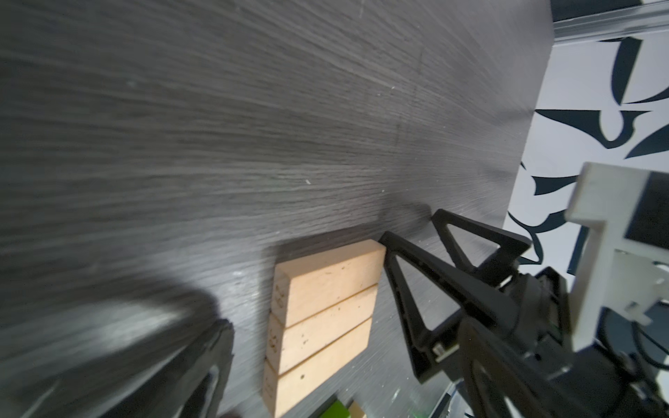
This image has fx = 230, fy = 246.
How far back from the lens is point 72,170?
=> It's about 0.061 m away.
How far back from the lens is point 230,148?
=> It's about 0.087 m away.
How far back from the lens is point 164,373?
=> It's about 0.066 m away.
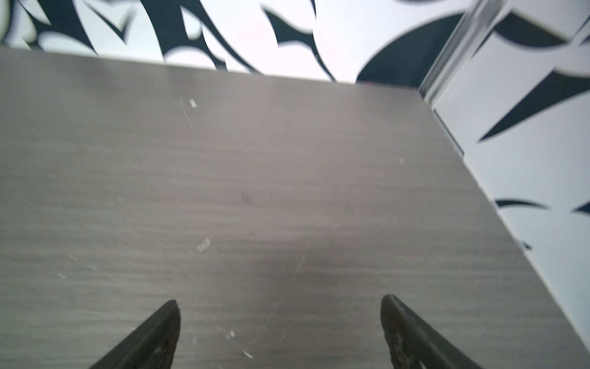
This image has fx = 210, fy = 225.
How far back from the lens is point 433,125?
=> It's about 0.354 m away.
How far back from the lens is point 227,247?
=> It's about 0.193 m away.
How far back from the lens is point 76,25?
=> It's about 0.361 m away.
